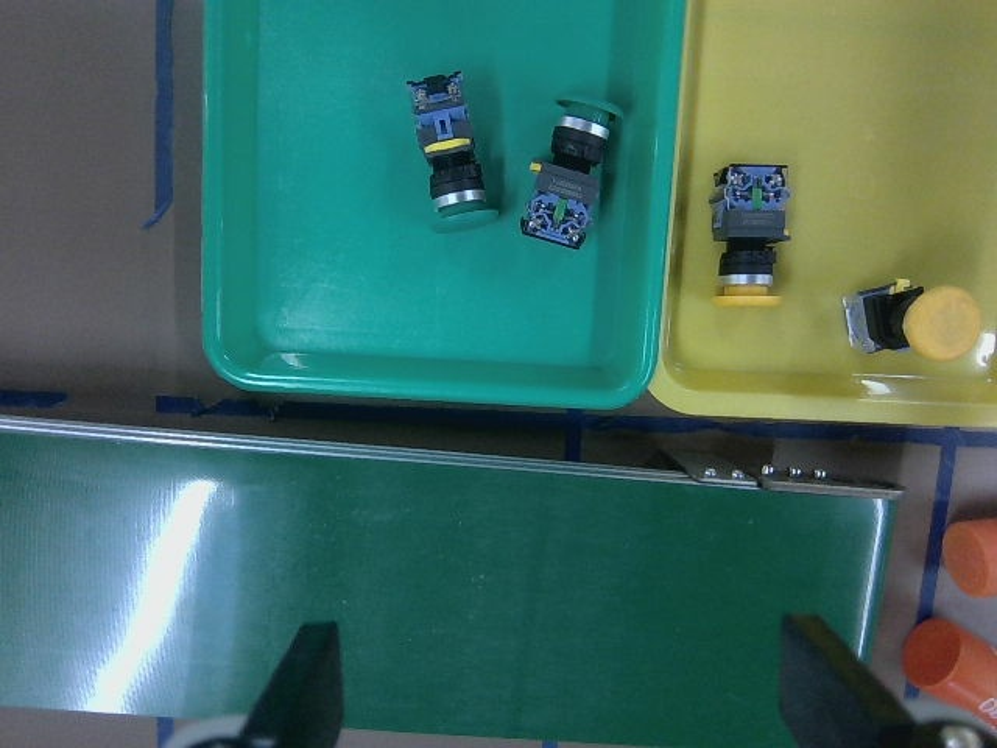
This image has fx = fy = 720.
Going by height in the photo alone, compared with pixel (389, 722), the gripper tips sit higher.
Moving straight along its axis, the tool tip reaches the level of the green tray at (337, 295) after 27 cm.
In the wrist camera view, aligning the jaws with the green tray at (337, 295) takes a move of 11 cm left and 7 cm up.
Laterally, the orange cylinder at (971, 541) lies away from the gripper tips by 27 cm right.
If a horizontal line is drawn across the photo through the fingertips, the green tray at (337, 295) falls above it.
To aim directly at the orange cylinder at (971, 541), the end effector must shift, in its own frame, down.
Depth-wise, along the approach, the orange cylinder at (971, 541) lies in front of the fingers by 27 cm.
